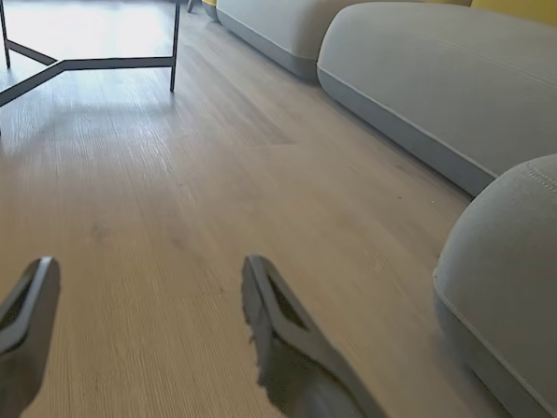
1. From the camera, how far is pixel [207, 145] in mm?
about 1311 millimetres
2. What depth does the camera see pixel [411, 381] at in mm?
about 738 millimetres
3. By what amount is pixel [283, 233] deeper than pixel [423, 412] in mm?
about 313 millimetres
4. How far back from the lens is pixel [471, 327] in mm?
about 692 millimetres
5. So how far away from us is pixel [89, 381] in this picture in mm?
about 614 millimetres
6. Checking: how far is pixel [149, 187] from my camera right now in mm?
about 1079 millimetres
